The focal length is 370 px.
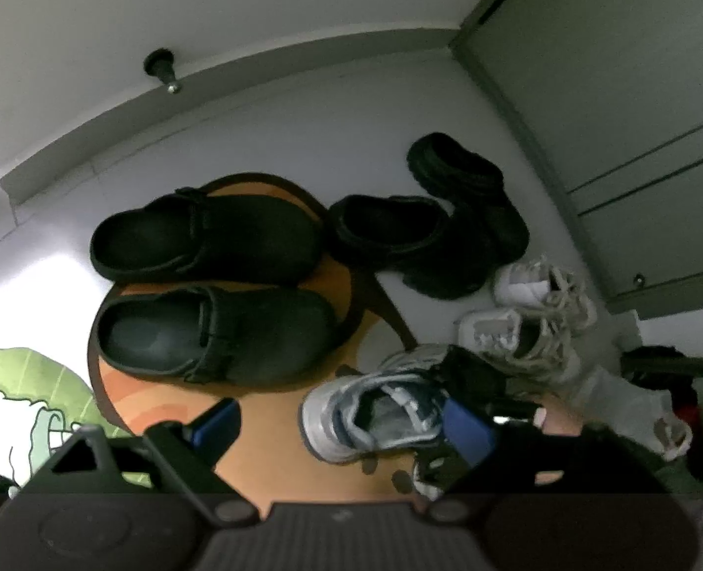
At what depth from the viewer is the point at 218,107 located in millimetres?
488

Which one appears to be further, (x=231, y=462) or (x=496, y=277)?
(x=496, y=277)

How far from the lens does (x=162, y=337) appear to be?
0.37m

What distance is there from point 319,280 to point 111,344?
0.27m

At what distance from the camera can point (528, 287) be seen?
519mm

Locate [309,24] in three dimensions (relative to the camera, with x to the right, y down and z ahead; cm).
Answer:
(-5.8, -40.4, 46.1)

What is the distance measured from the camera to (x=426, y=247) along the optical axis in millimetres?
444

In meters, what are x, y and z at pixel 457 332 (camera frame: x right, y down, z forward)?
(0.161, 0.070, 0.544)

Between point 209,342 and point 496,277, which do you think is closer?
point 209,342

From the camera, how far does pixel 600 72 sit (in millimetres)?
484

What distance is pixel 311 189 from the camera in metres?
0.51

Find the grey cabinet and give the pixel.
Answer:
(642, 117)

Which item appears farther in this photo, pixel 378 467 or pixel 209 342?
pixel 378 467

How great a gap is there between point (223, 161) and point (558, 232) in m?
0.66

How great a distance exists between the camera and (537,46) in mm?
554

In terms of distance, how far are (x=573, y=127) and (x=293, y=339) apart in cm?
67.2

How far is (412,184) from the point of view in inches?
22.74

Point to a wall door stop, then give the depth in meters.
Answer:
(160, 65), 0.349 meters

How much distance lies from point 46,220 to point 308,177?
381 millimetres
